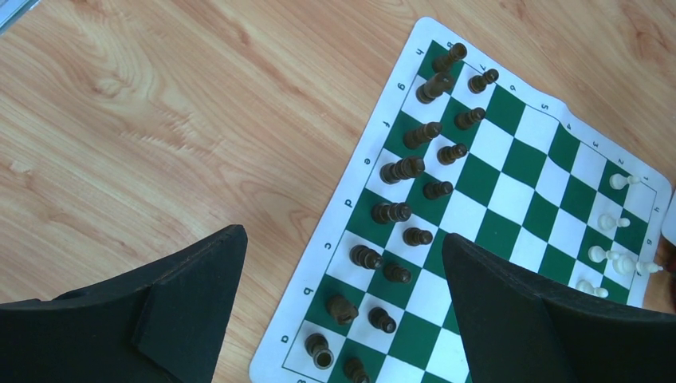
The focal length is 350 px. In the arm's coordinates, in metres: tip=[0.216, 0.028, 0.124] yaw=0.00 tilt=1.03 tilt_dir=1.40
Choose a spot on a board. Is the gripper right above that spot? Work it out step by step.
Board: at (531, 195)
Going straight down, the gripper lands at: (303, 238)
Offset right in the image ~ 0.212 m
Offset up in the image ~ 0.042 m
Image right, in the arm's axes = (cos(yaw), sin(yaw)) = (cos(0.00), sin(0.00)) = (1.000, 0.000)
Image up, in the arm's axes = (-sin(yaw), cos(yaw)) = (0.000, 1.000)
Move = offset right * image right + offset up * image up = 0.212 * (1.000, 0.000) + 0.042 * (0.000, 1.000) = (0.212, 0.042) m
Target = tip + move = (0.216, 0.028) + (0.212, 0.042) = (0.428, 0.070) m
Distance to move = sqrt(0.212**2 + 0.042**2) = 0.216 m
Lined up (within 0.02 m)? 0.216 >= 0.02, so no
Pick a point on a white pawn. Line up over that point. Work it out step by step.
White pawn: at (620, 181)
Going straight down, the gripper lands at: (303, 238)
Offset right in the image ~ 0.320 m
Offset up in the image ~ 0.062 m
Image right, in the arm's axes = (cos(yaw), sin(yaw)) = (cos(0.00), sin(0.00)) = (1.000, 0.000)
Image up, in the arm's axes = (-sin(yaw), cos(yaw)) = (0.000, 1.000)
Move = offset right * image right + offset up * image up = 0.320 * (1.000, 0.000) + 0.062 * (0.000, 1.000) = (0.320, 0.062) m
Target = tip + move = (0.216, 0.028) + (0.320, 0.062) = (0.536, 0.090) m
Distance to move = sqrt(0.320**2 + 0.062**2) = 0.326 m
Lined up before the move (within 0.02 m)? 0.326 >= 0.02, so no
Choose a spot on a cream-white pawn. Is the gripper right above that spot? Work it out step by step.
Cream-white pawn: at (609, 223)
Going straight down, the gripper lands at: (303, 238)
Offset right in the image ~ 0.306 m
Offset up in the image ~ 0.019 m
Image right, in the arm's axes = (cos(yaw), sin(yaw)) = (cos(0.00), sin(0.00)) = (1.000, 0.000)
Image up, in the arm's axes = (-sin(yaw), cos(yaw)) = (0.000, 1.000)
Move = offset right * image right + offset up * image up = 0.306 * (1.000, 0.000) + 0.019 * (0.000, 1.000) = (0.306, 0.019) m
Target = tip + move = (0.216, 0.028) + (0.306, 0.019) = (0.522, 0.047) m
Distance to move = sqrt(0.306**2 + 0.019**2) = 0.307 m
Lined up (within 0.02 m)? 0.307 >= 0.02, so no
